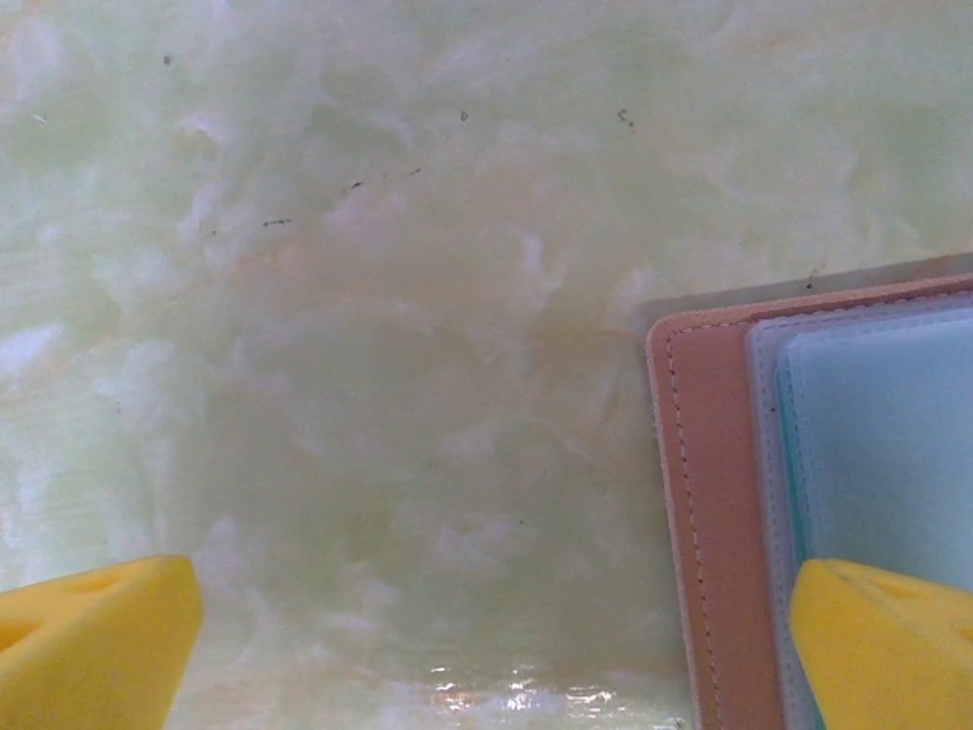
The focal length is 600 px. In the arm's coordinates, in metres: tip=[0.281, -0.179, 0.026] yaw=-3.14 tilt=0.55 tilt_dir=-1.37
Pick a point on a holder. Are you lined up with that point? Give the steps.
Holder: pixel (707, 504)
Going straight down, the gripper lands at: (503, 529)
Gap right in the picture ≈ 0.036 m
Gap up in the picture ≈ 0.006 m
Picture right, in the arm's axes = (cos(yaw), sin(yaw)) = (cos(-3.14), sin(-3.14)) = (-1.000, -0.002)
Picture up, in the arm's axes = (-sin(yaw), cos(yaw)) = (0.002, -1.000)
Move = gap right × picture right + gap up × picture up = 0.036 × (-1.000, -0.002) + 0.006 × (0.002, -1.000) = (-0.036, -0.006) m
Goal = tip + move = (0.281, -0.179) + (-0.036, -0.006) = (0.245, -0.185) m
Distance to move = √((-0.036)² + (-0.006)²) = 0.036 m
Lined up (within 0.02 m)? 0.036 ≥ 0.02, so no
